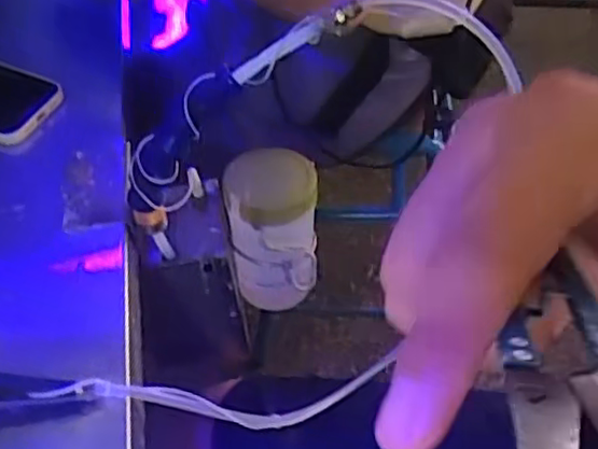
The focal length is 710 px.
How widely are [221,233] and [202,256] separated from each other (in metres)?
0.026

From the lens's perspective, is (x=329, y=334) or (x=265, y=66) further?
(x=329, y=334)

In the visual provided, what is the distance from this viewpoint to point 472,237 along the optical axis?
0.149m

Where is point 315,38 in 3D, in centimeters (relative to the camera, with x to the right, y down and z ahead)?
(0.9, -10.6, 39.9)

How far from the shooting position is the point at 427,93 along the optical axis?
818mm

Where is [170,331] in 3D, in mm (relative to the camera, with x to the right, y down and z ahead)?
(-115, 95, 631)

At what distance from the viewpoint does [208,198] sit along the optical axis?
604 mm

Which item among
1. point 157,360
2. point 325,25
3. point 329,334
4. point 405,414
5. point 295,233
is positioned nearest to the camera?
point 405,414

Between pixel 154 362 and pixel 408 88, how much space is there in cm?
41.0

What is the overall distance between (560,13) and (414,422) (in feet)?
5.785

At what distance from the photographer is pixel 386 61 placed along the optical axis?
0.788 metres

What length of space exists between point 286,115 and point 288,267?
0.260m

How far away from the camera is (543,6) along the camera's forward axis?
1.684 metres

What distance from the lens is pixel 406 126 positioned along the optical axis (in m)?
0.849

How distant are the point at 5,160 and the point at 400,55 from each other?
0.432 metres

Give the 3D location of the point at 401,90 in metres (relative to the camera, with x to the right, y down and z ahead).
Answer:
(0.114, -0.150, 0.796)

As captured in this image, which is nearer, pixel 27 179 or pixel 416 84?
pixel 27 179

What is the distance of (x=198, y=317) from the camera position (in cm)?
63.7

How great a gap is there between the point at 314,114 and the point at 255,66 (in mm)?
411

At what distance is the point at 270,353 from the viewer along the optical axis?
128.8 centimetres

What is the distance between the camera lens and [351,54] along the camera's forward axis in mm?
756

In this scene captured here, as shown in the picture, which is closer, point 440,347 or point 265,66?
point 440,347

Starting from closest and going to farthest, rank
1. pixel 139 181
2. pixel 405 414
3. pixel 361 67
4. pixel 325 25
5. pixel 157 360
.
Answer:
pixel 405 414
pixel 325 25
pixel 139 181
pixel 157 360
pixel 361 67
